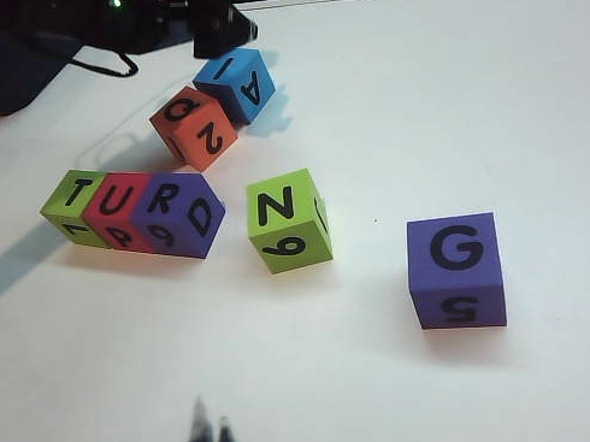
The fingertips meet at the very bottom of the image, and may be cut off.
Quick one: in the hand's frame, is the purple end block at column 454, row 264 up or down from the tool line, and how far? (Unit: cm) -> The up/down offset of the purple end block at column 454, row 264 from the tool axis, in gripper coordinates, is 10.4 cm down.
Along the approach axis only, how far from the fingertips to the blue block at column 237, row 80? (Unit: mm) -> 442 mm along the approach axis.
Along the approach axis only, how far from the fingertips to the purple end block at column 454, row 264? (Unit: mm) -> 198 mm along the approach axis.
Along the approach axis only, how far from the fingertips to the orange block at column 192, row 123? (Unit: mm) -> 405 mm along the approach axis.
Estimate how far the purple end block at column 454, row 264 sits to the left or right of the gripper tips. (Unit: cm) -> For the purple end block at column 454, row 264: 11.5 cm right.
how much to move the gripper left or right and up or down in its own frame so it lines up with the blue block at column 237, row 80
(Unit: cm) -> To center the blue block at column 237, row 80 on the tool axis, the gripper moves 2.5 cm left and 7.1 cm down.
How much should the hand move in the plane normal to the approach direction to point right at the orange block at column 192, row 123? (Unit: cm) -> To center the orange block at column 192, row 123 on the tool axis, the gripper moves 6.5 cm left and 10.0 cm down.
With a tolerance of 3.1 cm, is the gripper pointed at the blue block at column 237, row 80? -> no
